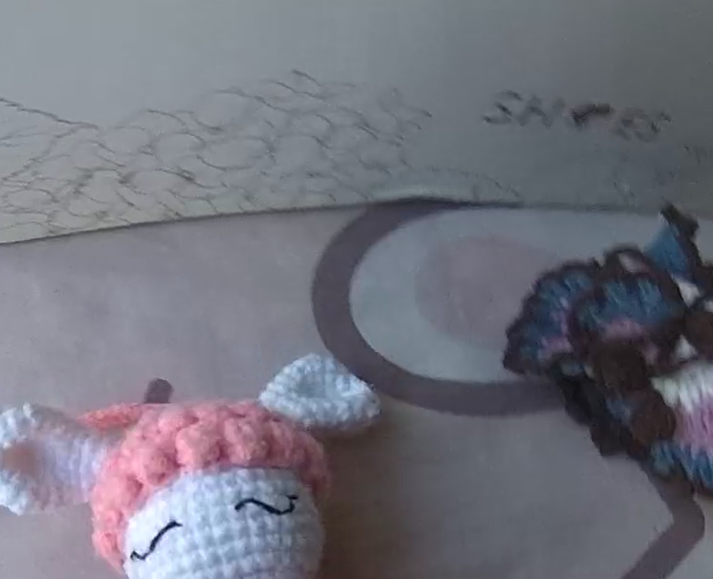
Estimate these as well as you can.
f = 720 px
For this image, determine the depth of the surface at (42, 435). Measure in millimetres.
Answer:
144 millimetres.
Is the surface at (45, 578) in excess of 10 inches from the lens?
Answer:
no
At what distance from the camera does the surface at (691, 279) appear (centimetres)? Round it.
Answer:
Estimated at 21 centimetres.
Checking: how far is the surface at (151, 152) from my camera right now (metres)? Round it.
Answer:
It's about 0.19 metres away.
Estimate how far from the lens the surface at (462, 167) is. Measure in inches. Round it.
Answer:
The camera is 9 inches from the surface at (462, 167).
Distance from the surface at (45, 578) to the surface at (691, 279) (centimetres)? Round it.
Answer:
They're about 21 centimetres apart.
